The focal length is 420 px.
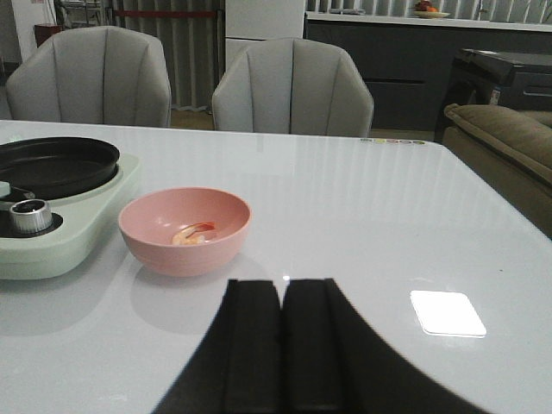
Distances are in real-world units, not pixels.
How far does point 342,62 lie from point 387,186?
0.70m

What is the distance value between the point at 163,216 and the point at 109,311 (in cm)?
12.5

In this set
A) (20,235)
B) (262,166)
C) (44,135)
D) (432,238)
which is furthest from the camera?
(44,135)

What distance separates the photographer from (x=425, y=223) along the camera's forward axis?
57.0cm

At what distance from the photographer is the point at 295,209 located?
588mm

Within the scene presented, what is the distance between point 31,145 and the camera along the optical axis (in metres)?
0.56

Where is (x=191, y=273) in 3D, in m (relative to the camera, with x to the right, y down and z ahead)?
(-0.077, 0.071, 0.396)

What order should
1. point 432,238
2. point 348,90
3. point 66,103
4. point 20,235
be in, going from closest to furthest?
point 20,235 → point 432,238 → point 348,90 → point 66,103

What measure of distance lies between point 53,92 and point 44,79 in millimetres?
44

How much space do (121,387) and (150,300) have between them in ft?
0.32

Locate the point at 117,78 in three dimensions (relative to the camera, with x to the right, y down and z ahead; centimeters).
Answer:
(-47.9, -36.6, 131.6)

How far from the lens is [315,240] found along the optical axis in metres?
0.51

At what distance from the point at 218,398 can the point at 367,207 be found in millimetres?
558

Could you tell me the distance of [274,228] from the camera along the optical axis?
1.748 feet

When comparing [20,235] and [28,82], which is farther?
[28,82]

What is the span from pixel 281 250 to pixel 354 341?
406 millimetres

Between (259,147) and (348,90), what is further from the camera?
(348,90)

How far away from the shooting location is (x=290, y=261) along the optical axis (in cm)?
46.7

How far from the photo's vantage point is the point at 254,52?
4.220 ft

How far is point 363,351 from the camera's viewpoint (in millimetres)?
78

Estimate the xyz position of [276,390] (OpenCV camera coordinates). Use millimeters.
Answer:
(0, 33, 72)

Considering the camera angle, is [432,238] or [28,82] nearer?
[432,238]

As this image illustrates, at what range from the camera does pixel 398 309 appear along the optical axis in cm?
40.3
